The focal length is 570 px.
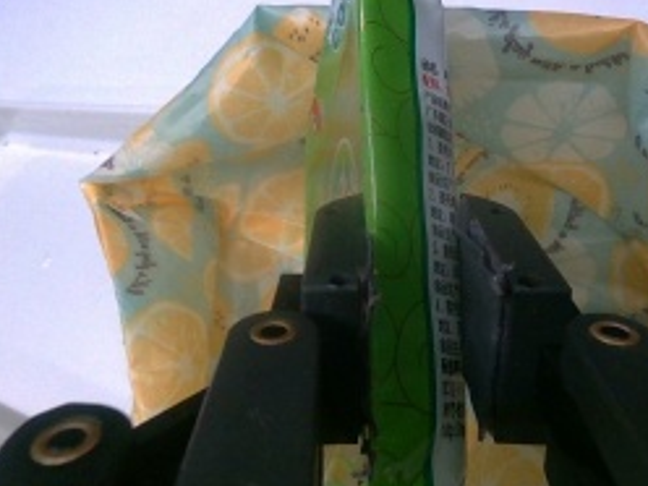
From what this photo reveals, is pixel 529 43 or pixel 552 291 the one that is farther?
pixel 529 43

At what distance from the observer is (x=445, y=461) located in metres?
0.089

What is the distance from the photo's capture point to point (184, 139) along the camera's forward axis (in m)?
0.223

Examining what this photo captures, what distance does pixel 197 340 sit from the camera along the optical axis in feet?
0.716

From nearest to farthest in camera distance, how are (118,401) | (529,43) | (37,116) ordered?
1. (529,43)
2. (118,401)
3. (37,116)

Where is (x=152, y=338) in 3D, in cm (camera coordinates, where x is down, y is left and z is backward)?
(3.3, 6.0, -20.5)

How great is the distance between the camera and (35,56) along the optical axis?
0.542 metres

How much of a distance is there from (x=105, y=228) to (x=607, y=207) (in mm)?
192

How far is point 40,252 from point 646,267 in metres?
0.368

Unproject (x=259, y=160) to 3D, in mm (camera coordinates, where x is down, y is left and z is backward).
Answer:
(-39, 30, -267)

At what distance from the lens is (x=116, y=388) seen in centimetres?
31.6

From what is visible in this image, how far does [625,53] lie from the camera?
15.4 cm

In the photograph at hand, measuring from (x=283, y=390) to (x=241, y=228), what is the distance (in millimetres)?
213

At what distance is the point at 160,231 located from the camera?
236 millimetres

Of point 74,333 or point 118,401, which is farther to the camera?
point 74,333

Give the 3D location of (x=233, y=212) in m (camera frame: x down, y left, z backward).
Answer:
(-0.015, 0.043, -0.276)

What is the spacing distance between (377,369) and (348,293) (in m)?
0.016

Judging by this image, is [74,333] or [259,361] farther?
[74,333]

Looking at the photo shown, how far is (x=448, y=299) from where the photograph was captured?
0.297ft

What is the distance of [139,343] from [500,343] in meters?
0.155

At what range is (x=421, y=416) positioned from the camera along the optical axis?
87 millimetres

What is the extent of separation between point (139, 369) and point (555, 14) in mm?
174

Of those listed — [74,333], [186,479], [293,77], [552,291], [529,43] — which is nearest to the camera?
[186,479]
